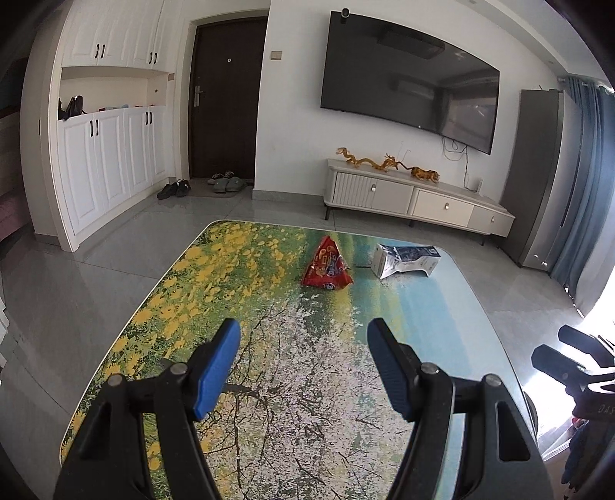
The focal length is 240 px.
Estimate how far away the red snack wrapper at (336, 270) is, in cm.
36.0
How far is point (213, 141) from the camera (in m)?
2.242
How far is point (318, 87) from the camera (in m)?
1.432
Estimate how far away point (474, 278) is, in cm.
126.2
